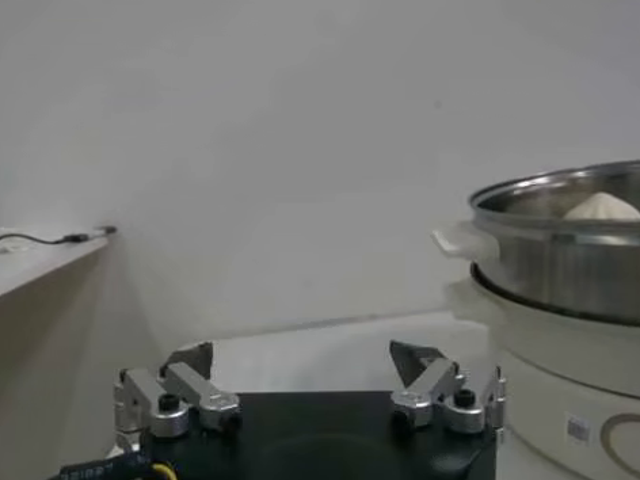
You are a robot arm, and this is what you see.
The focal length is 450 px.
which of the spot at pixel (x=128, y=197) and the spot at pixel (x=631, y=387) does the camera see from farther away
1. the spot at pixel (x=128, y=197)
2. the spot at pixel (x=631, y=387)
1
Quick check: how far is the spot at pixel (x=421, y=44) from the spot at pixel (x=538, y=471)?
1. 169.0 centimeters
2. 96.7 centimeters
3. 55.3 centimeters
3
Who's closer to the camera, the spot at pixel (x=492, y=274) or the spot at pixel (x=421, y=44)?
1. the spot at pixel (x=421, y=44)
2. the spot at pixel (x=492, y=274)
2
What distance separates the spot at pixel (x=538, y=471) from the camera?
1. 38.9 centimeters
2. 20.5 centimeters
1
